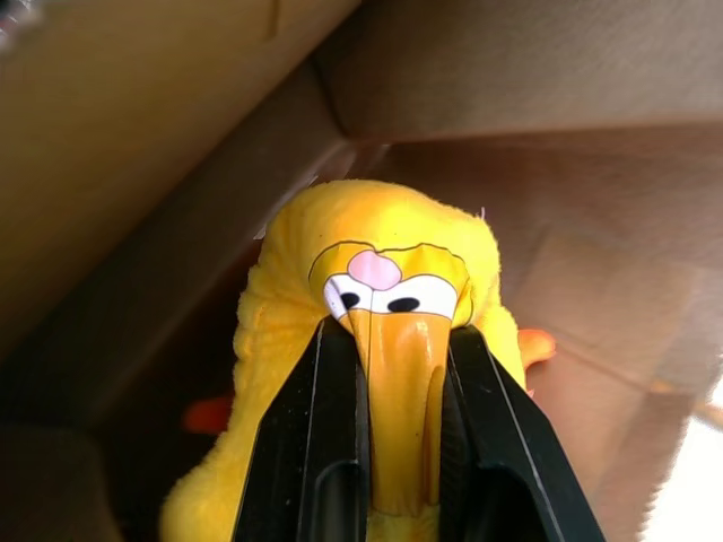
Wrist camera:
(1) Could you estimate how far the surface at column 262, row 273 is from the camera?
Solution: ~5 in
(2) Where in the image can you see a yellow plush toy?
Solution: column 384, row 242
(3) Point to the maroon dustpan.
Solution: No maroon dustpan in this image
